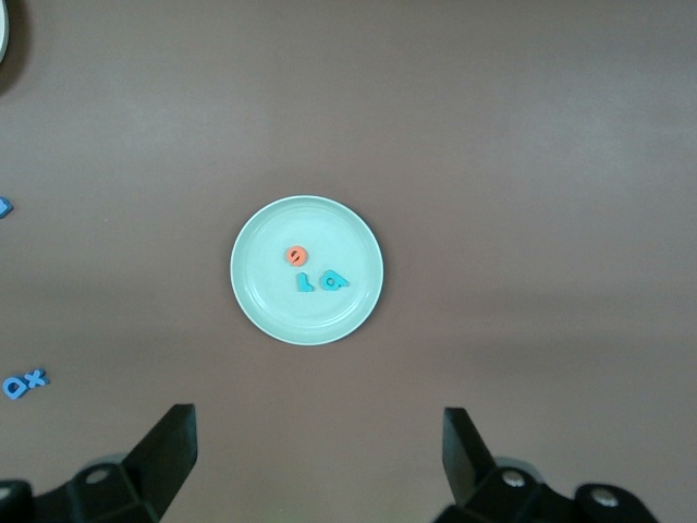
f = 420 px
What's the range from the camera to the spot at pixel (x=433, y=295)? The camera is 0.572 meters from the spot at pixel (x=433, y=295).
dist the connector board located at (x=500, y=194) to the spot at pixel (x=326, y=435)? This photo doesn't show any connector board.
